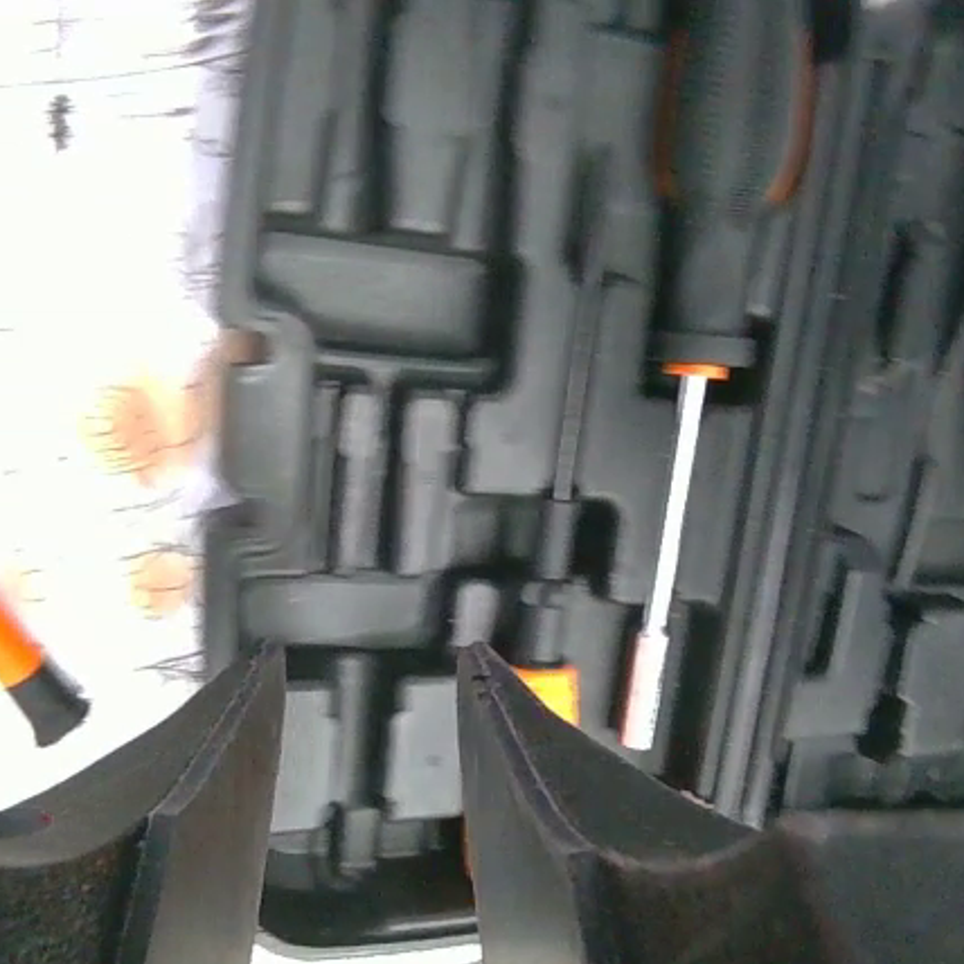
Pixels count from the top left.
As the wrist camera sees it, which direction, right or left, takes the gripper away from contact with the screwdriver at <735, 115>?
left

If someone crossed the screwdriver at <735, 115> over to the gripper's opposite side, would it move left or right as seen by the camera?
left

